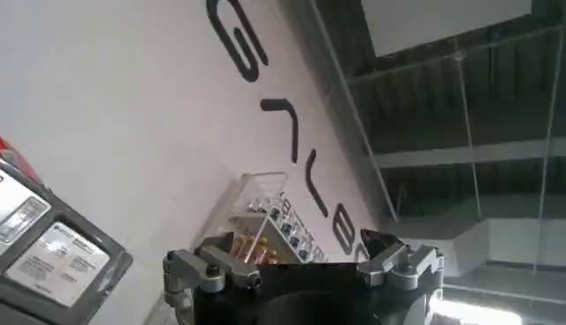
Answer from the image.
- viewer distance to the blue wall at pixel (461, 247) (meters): no blue wall in this image
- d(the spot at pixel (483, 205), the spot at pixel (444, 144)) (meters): 0.96
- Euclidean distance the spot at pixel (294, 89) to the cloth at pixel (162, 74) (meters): no cloth in this image
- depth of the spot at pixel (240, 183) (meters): 1.60
